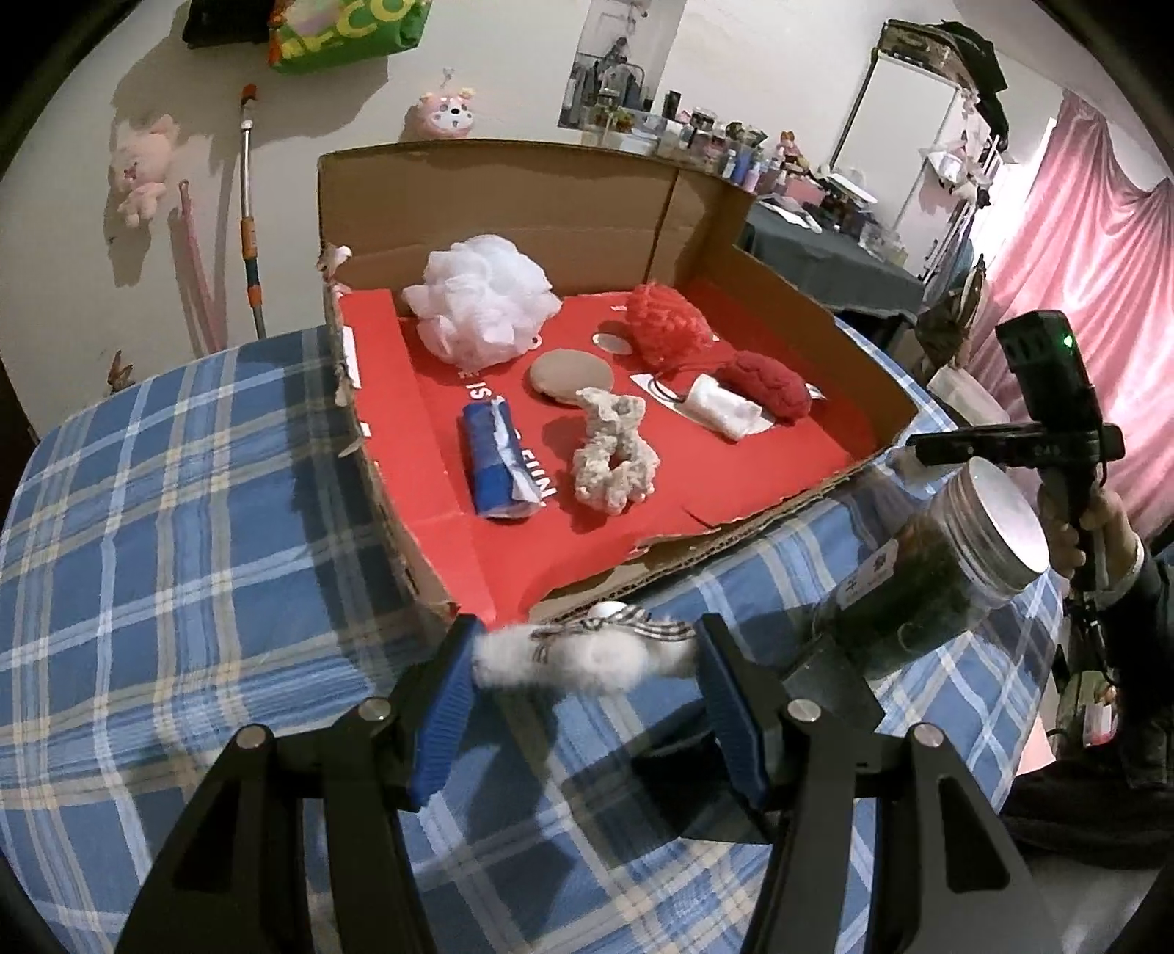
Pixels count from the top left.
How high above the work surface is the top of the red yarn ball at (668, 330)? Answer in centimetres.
It reaches 5.2 cm.

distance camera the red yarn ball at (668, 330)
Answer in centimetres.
The depth is 28.7 cm.

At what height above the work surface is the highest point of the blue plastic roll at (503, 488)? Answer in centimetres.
It reaches 2.0 cm.

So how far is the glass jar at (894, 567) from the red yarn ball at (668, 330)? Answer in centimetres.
I'd say 21.0 cm.

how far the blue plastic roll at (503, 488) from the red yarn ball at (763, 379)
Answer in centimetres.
My estimate is 22.0 cm.

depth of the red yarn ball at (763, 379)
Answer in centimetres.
Roughly 31.1 cm from the viewpoint.

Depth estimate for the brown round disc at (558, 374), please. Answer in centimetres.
It's 27.4 cm away.

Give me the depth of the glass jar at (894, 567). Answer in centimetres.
Its depth is about 15.5 cm.

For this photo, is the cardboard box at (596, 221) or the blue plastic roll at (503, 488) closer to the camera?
Should be the blue plastic roll.

